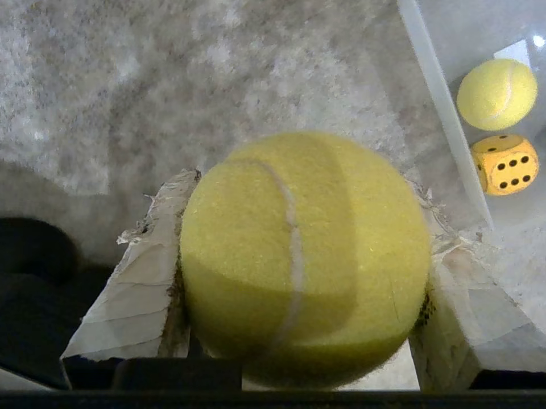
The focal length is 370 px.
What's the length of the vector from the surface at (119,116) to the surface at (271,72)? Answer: 7.0 inches
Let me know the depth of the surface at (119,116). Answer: 16.1 inches
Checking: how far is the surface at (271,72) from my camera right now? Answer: 15.2 inches
